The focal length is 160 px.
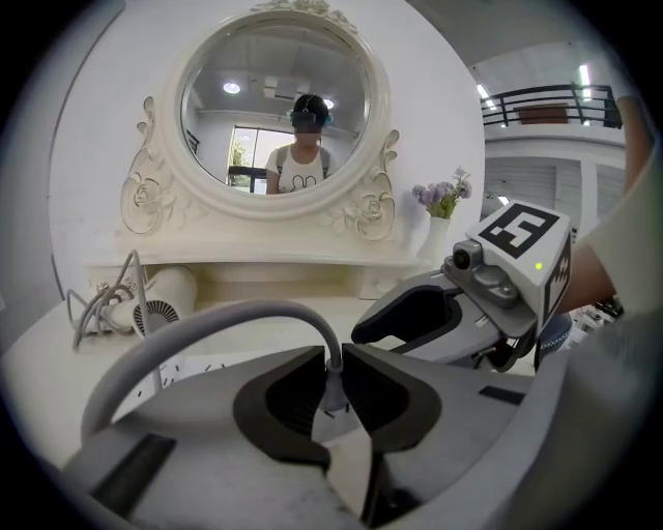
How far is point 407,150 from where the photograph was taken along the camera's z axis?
376 mm

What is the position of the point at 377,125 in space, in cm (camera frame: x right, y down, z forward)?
(11.4, -35.0, 30.6)

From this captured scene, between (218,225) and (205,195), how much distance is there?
0.06 meters

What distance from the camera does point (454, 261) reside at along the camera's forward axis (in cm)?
12.3

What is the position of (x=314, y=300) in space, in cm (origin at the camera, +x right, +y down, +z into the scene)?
(-3.4, 6.9, 29.2)

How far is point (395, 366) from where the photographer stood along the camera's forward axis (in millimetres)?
64

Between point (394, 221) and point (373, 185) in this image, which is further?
point (394, 221)

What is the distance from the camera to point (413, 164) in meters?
0.40

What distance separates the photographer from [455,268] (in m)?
0.12

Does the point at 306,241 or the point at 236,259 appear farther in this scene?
the point at 306,241

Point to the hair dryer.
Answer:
(156,306)

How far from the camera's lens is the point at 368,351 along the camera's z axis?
0.304ft

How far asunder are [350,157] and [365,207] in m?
0.12

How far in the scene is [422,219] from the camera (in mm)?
480

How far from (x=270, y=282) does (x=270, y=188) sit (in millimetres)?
206

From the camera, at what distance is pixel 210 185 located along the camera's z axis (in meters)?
0.23

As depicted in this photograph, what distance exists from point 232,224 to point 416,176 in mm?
525
